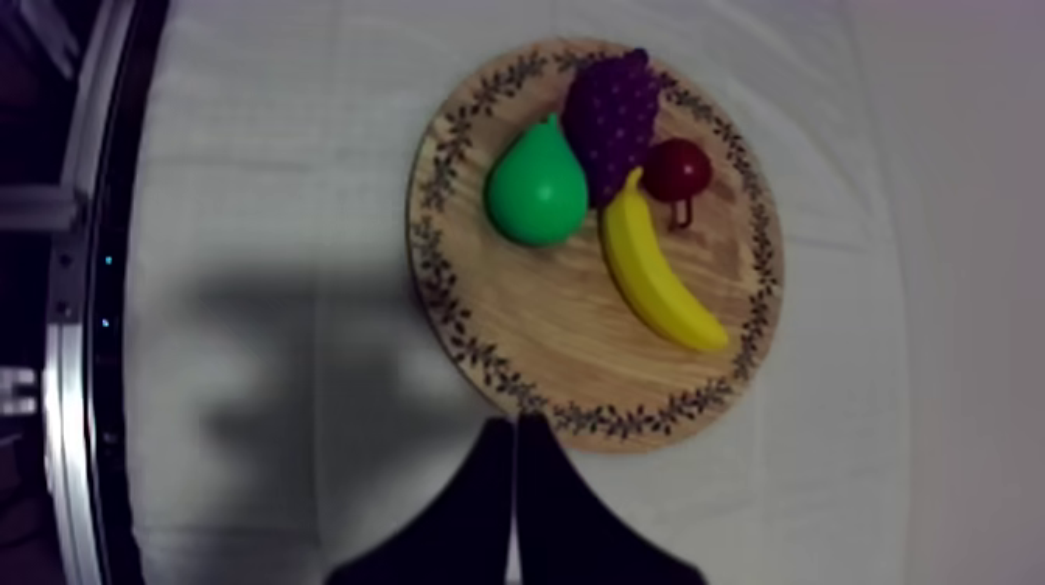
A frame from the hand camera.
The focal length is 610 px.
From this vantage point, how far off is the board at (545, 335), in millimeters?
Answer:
Looks like 398 mm.
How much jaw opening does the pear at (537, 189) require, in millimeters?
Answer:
I'd say 66 mm.
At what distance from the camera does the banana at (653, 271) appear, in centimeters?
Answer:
The banana at (653, 271) sits about 39.7 cm away.
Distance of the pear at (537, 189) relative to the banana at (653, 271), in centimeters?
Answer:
Roughly 9.8 cm in a straight line.
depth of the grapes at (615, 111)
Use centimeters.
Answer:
39.2 cm or so.
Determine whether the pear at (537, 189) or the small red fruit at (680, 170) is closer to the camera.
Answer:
The pear is closest.
